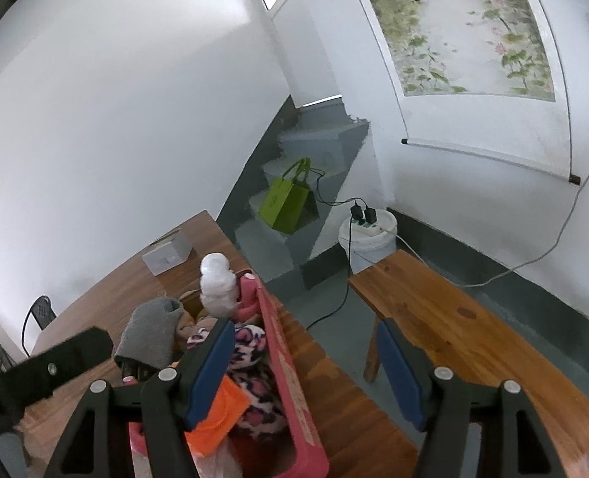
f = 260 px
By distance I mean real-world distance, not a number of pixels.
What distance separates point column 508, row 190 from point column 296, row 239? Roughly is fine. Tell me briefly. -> That's roughly 102 centimeters.
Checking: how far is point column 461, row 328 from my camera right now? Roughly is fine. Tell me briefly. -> 48 centimeters or so.
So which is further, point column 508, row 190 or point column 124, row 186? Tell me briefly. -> Point column 124, row 186 is deeper.
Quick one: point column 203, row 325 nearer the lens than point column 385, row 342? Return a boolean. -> False
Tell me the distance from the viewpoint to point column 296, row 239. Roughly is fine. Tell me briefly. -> Point column 296, row 239 sits about 134 centimeters away.
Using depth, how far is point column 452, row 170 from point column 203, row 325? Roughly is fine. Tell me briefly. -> Somewhere around 104 centimeters.
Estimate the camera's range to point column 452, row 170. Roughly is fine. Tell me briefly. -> Around 88 centimeters.
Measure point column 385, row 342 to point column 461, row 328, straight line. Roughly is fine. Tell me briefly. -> Best guess: 55 centimeters.
